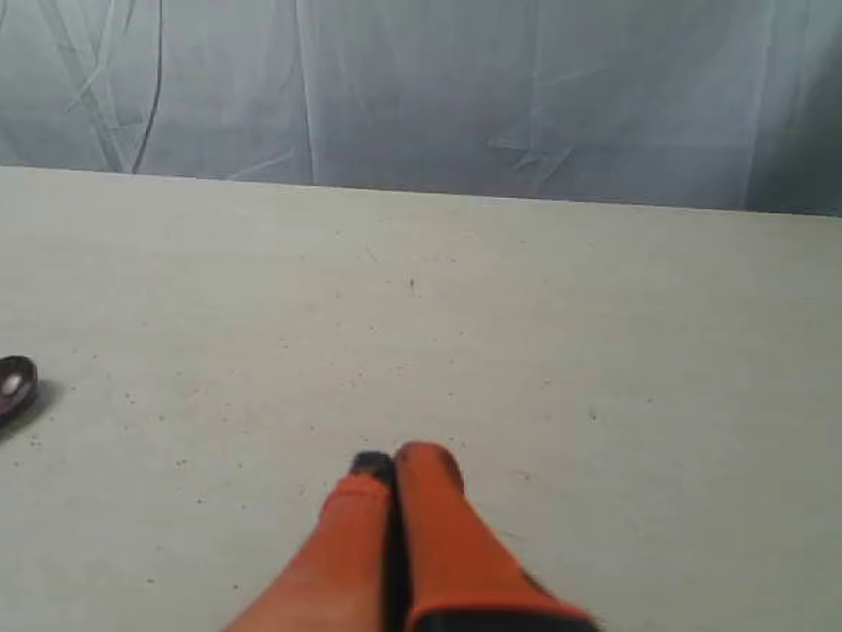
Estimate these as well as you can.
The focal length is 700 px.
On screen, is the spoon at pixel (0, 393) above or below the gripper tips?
Above
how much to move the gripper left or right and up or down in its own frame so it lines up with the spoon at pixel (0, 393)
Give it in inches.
Left 8.8 in, down 4.5 in
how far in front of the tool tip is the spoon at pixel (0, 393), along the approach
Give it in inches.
10.8 in
